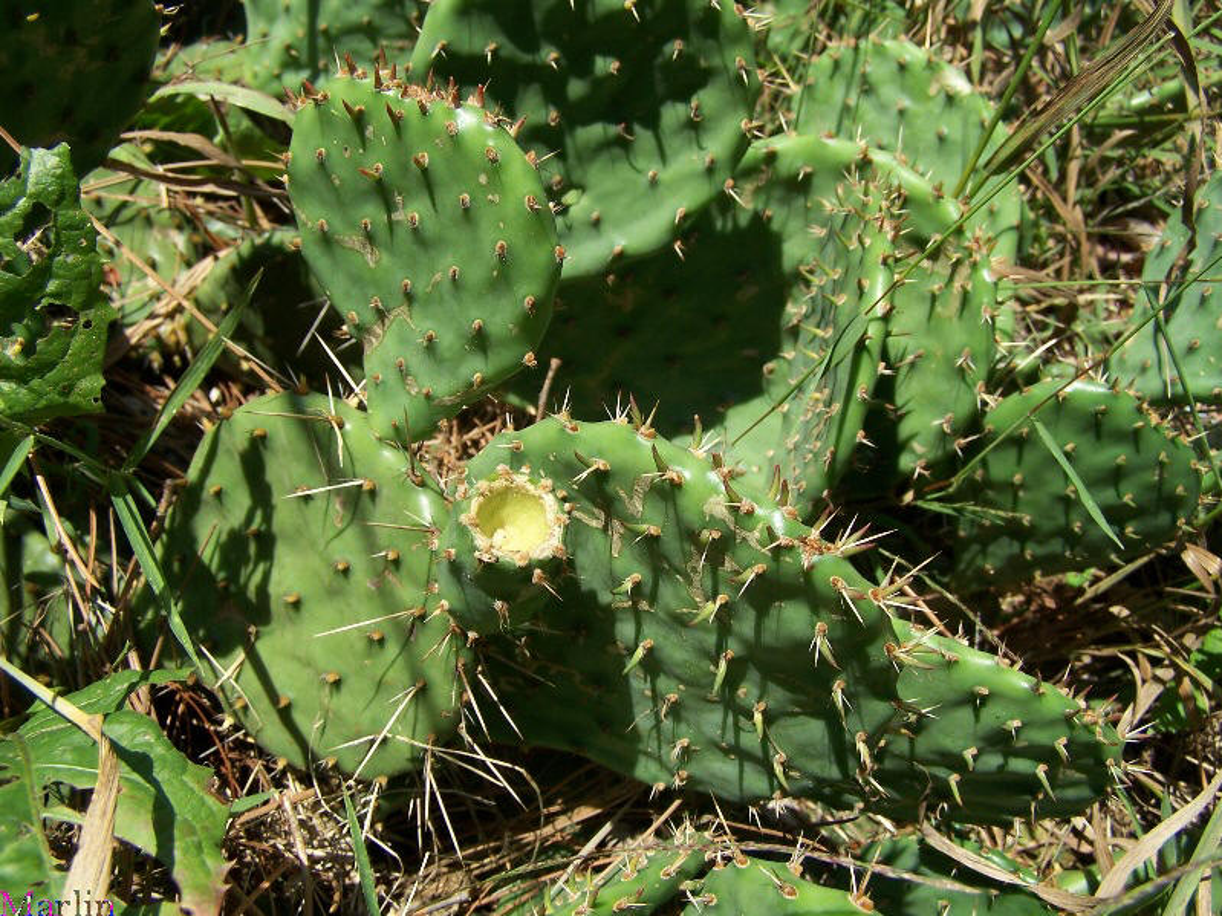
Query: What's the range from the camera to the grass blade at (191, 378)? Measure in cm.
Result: It's roughly 38.6 centimeters from the lens.
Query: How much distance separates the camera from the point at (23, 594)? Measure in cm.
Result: 38.4 centimeters.
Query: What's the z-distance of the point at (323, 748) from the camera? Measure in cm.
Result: It's 37.0 centimeters away.
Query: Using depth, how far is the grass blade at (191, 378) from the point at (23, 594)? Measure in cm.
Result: It comes to 7.1 centimeters.
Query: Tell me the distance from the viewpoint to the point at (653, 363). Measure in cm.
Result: 42.5 centimeters, roughly.
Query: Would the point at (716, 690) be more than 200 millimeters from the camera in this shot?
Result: yes
